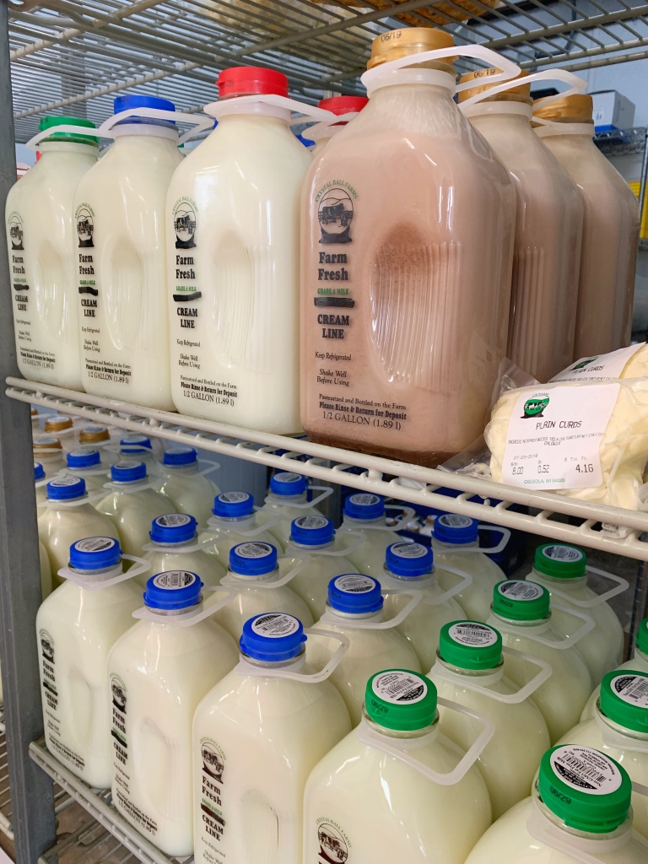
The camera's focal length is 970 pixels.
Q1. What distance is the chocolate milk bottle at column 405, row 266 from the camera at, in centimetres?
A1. 56.7

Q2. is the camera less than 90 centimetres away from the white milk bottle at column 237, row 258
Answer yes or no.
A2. Yes

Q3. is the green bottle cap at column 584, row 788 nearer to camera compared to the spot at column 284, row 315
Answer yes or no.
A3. Yes

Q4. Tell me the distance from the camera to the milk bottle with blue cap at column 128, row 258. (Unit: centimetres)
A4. 73.6

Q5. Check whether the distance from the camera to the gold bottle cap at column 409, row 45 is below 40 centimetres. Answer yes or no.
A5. No

